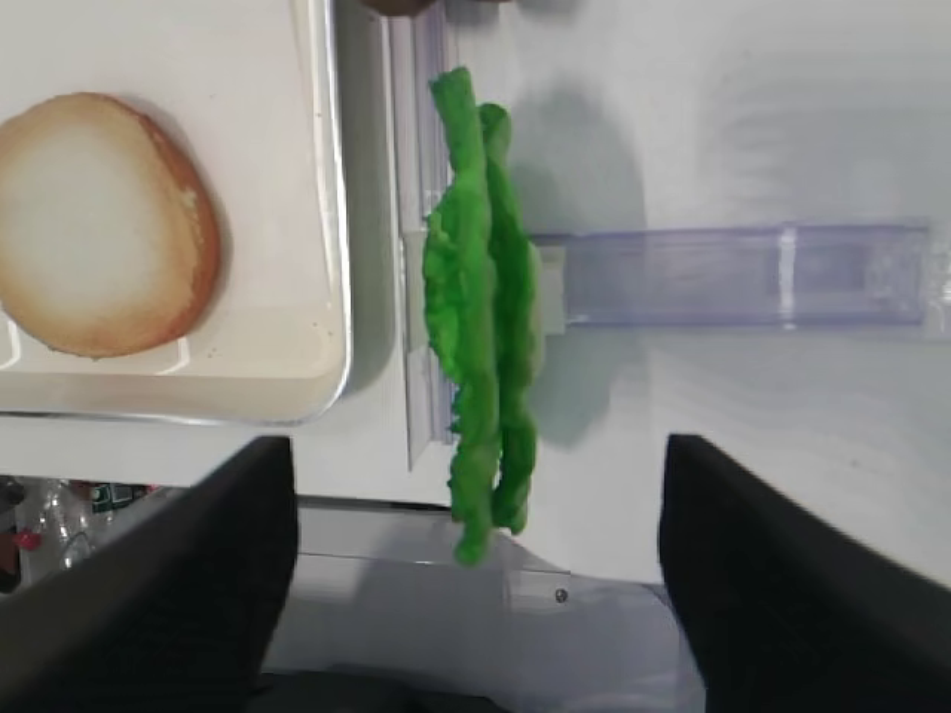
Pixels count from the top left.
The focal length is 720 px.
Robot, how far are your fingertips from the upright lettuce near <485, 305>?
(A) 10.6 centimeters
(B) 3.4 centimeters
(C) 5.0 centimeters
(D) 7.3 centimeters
B
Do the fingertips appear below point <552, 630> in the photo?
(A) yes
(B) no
B
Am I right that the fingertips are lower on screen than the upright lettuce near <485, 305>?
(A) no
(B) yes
B
